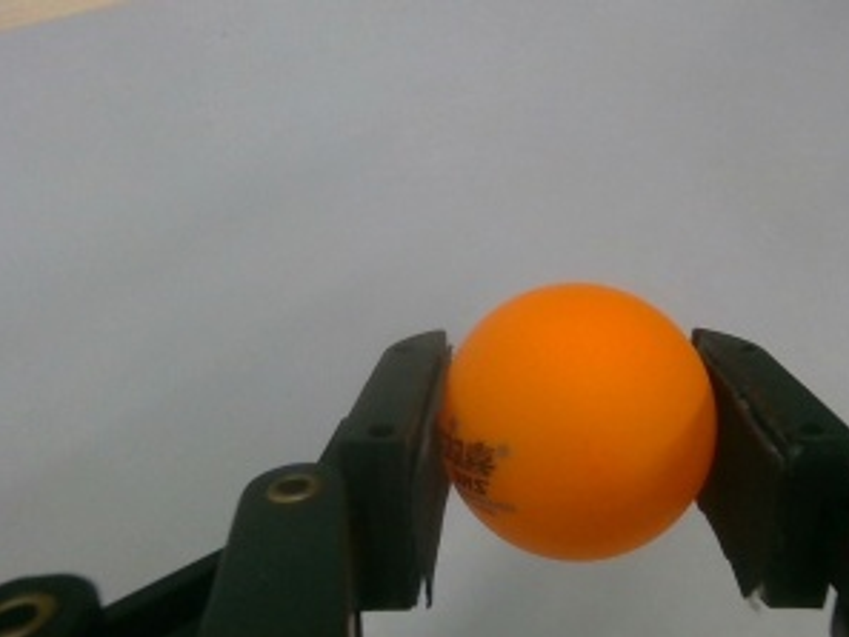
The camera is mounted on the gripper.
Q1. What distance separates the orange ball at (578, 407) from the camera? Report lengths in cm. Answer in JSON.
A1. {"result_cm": 6.1}

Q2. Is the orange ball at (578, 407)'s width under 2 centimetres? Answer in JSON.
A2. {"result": false}

